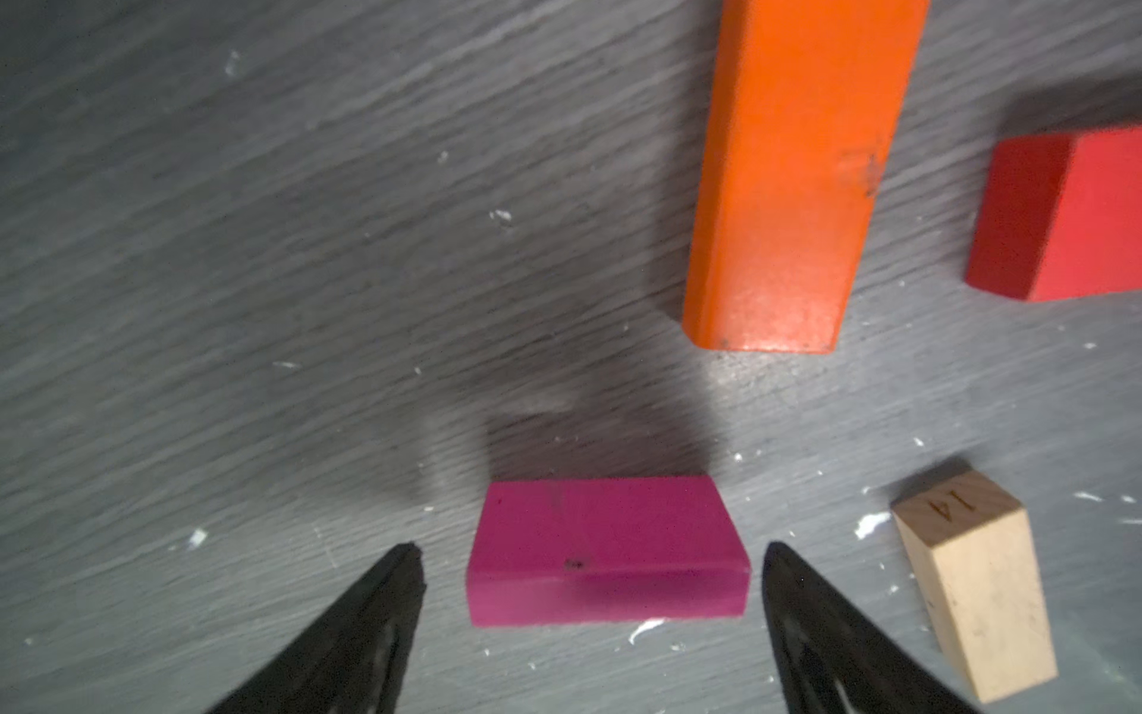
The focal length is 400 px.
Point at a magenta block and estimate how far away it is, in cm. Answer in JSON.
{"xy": [604, 548], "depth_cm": 8.7}
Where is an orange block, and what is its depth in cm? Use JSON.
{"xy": [815, 60], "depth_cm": 6.2}
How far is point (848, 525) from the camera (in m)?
0.116
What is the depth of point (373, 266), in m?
0.086
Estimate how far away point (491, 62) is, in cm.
7.4
